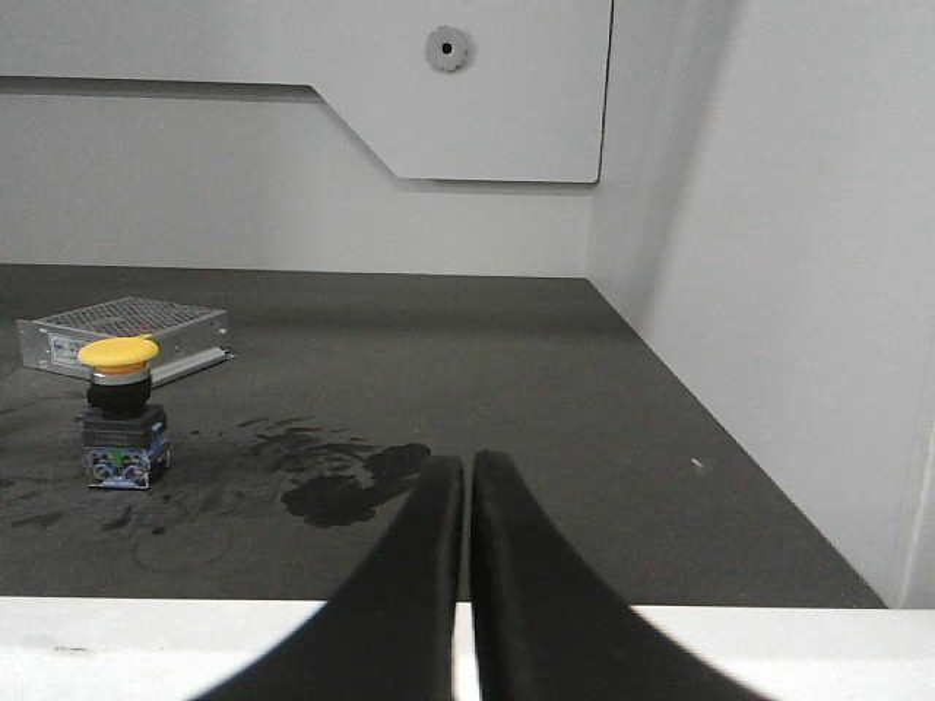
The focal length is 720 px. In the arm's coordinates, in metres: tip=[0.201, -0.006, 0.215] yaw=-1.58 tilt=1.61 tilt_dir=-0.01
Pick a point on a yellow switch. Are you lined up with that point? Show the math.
Yellow switch: pixel (121, 414)
Going straight down, the gripper lands: below the image
Offset right in the image ≈ -0.173 m
Offset up in the image ≈ 0.245 m
Image right, in the arm's axes = (cos(yaw), sin(yaw)) = (cos(-1.58), sin(-1.58)) = (-0.009, -1.000)
Image up, in the arm's axes = (-sin(yaw), cos(yaw)) = (1.000, -0.009)
Move = offset right × image right + offset up × image up = -0.173 × (-0.009, -1.000) + 0.245 × (1.000, -0.009) = (0.247, 0.171) m
Goal = tip + move = (0.201, -0.006) + (0.247, 0.171) = (0.448, 0.165) m
Length of the move = √(0.247² + 0.171²) = 0.300 m
Lined up (within 0.02 m)? 0.300 ≥ 0.02, so no
